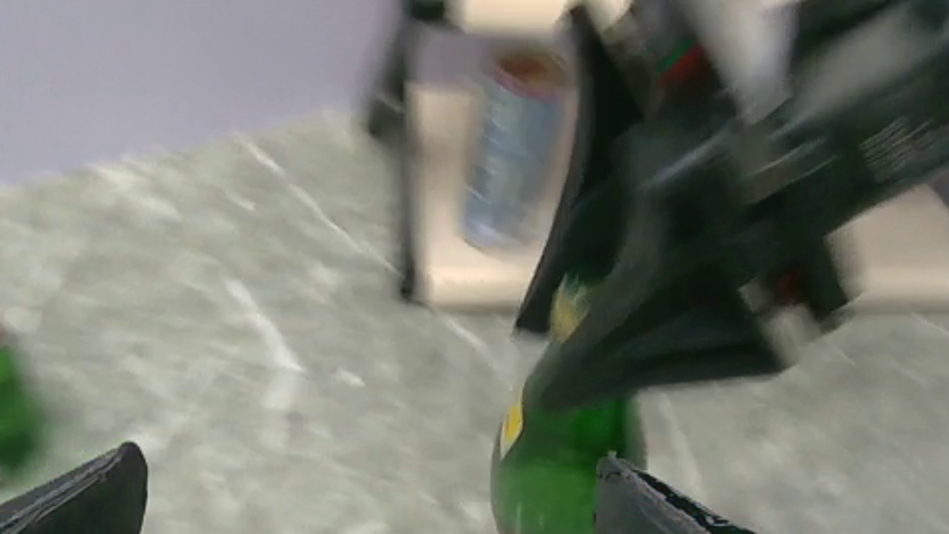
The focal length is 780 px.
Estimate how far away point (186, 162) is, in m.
0.649
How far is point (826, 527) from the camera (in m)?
0.475
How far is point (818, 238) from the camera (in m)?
0.193
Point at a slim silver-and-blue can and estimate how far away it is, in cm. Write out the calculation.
Location: (527, 80)
Endpoints: (477, 141), (552, 154)
Size in pixels = sqrt((552 - 477)**2 + (154 - 141)**2) = 76 px
Actual size ~ 5.0 cm
Depth = focal length * actual size / size in pixels = 780 * 5.0 / 76 = 51.3 cm
